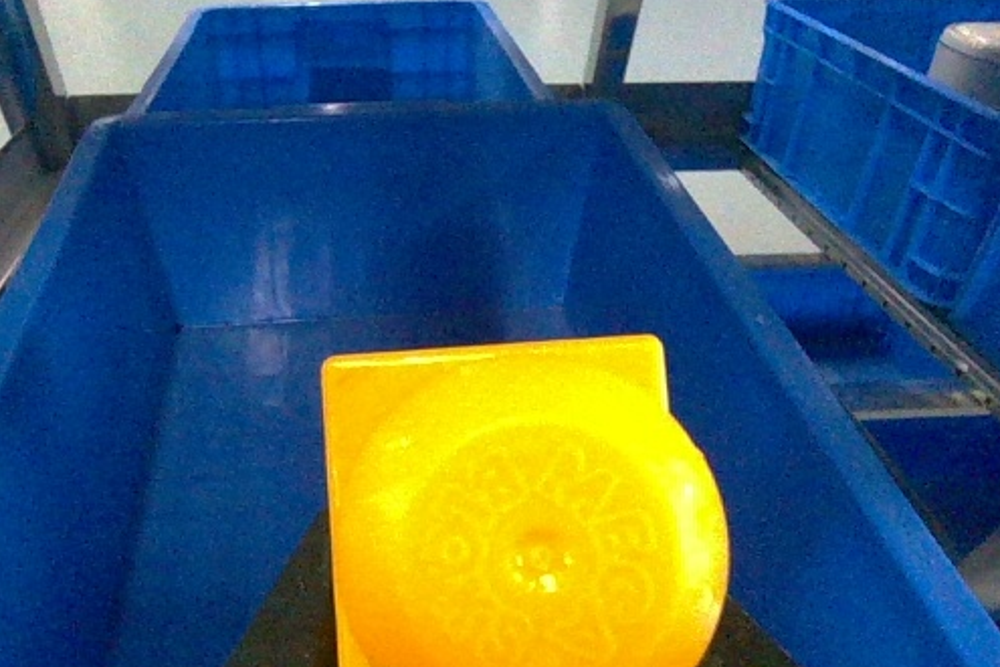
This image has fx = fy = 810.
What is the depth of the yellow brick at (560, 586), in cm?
6.5
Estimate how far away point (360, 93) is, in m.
0.946
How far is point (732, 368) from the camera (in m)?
0.377
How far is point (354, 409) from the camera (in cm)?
7.5
